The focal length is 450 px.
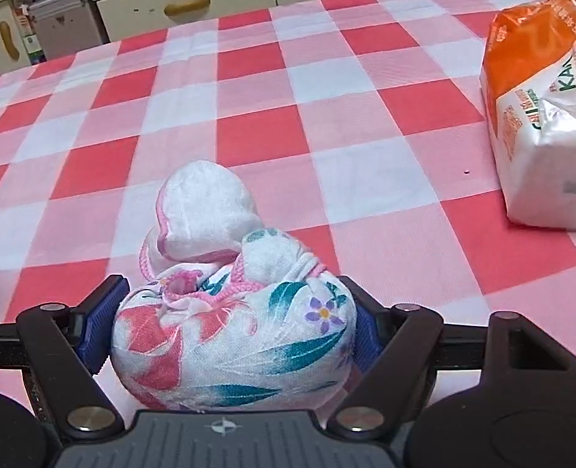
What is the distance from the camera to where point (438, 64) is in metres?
0.289

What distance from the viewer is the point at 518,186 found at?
0.556 ft

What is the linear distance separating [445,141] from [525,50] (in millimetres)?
68

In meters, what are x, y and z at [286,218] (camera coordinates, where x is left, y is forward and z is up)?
(0.001, 0.207, 0.007)

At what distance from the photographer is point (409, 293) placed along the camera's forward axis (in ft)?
0.545

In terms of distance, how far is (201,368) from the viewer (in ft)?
0.329

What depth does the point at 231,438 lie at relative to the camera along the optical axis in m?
0.058

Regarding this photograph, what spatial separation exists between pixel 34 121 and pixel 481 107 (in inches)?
12.76

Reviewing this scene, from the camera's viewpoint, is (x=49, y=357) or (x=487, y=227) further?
(x=487, y=227)

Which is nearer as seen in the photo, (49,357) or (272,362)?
(49,357)

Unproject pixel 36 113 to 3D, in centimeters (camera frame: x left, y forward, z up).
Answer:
(20.5, 33.0, 9.6)

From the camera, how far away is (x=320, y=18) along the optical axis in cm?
37.7

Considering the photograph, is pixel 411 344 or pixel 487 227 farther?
pixel 487 227

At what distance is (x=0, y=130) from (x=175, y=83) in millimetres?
155

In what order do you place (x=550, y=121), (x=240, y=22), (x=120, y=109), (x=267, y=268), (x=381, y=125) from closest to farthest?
(x=267, y=268)
(x=550, y=121)
(x=381, y=125)
(x=120, y=109)
(x=240, y=22)

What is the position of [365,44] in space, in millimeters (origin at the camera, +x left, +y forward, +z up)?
(-61, 325, 140)

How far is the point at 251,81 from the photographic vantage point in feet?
1.013

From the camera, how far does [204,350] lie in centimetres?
10.1

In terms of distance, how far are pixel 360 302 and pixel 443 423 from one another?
0.196 ft

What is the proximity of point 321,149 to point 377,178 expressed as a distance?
0.128 ft

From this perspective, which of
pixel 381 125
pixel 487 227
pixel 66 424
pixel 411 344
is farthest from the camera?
pixel 381 125

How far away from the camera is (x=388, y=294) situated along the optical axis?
16.7 cm

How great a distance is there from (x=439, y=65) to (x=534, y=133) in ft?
0.506
